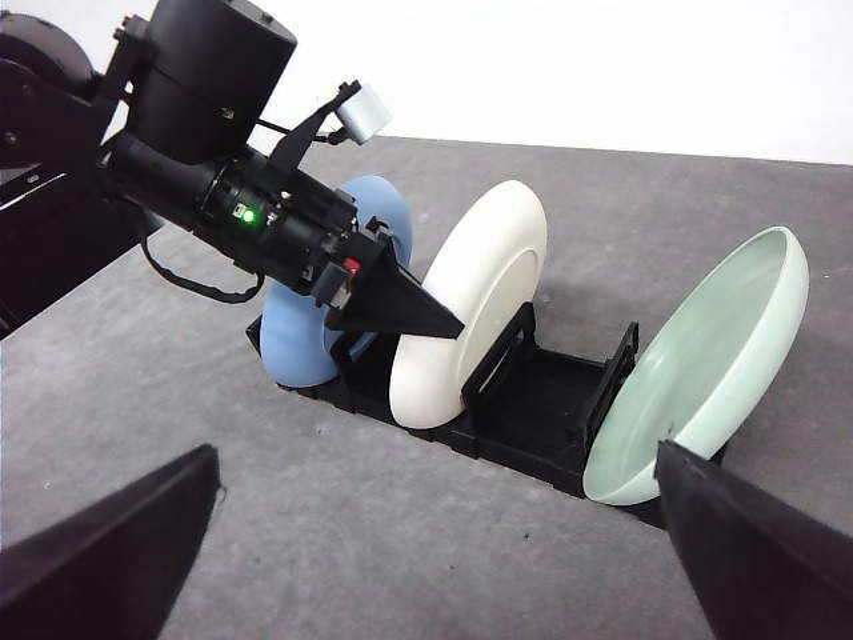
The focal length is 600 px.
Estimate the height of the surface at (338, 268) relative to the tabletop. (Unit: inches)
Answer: Its height is 8.2 inches.
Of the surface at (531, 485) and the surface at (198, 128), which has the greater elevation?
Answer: The surface at (198, 128) is higher.
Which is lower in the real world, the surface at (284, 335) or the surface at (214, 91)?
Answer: The surface at (284, 335) is lower.
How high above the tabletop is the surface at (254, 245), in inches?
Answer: It's 9.1 inches up.
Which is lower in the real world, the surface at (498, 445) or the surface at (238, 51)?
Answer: It's the surface at (498, 445).
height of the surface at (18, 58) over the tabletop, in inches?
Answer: It's 13.8 inches up.
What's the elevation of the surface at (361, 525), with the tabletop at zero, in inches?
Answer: It's 0.0 inches up.
